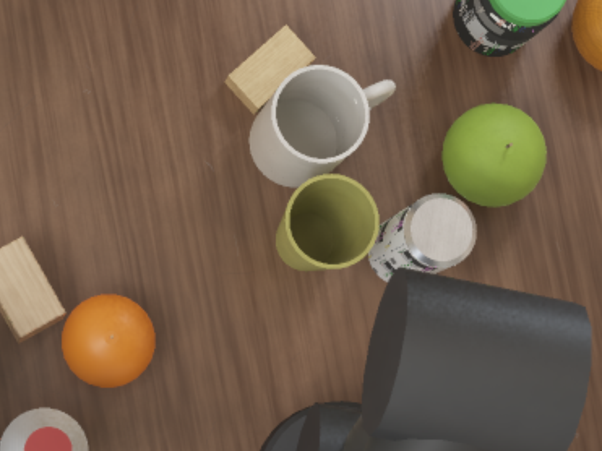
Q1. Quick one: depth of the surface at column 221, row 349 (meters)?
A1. 1.40 metres

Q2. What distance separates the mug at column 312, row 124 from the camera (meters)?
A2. 1.43 metres

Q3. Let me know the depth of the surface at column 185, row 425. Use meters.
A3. 1.38 metres

